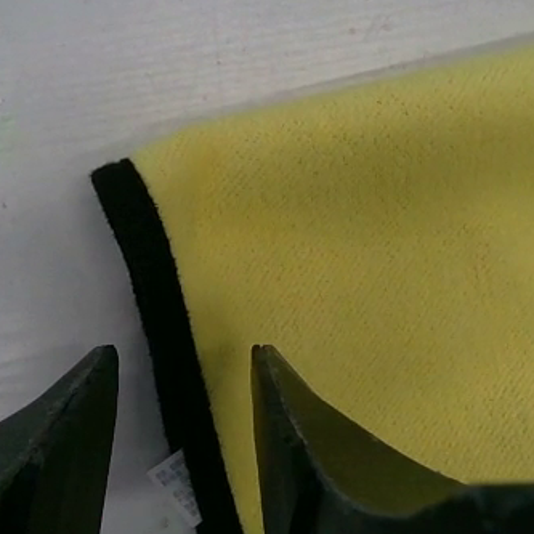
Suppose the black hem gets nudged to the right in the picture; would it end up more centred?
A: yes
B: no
A

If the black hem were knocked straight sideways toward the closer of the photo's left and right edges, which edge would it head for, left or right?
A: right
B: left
B

